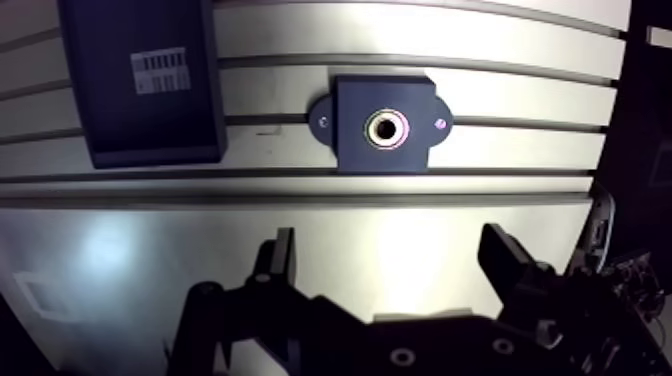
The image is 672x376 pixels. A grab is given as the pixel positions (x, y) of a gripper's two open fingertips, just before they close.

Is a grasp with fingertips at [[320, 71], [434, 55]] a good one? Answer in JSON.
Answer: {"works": false, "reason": "slips"}

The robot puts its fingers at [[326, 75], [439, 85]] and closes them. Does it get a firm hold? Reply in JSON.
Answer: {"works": true}

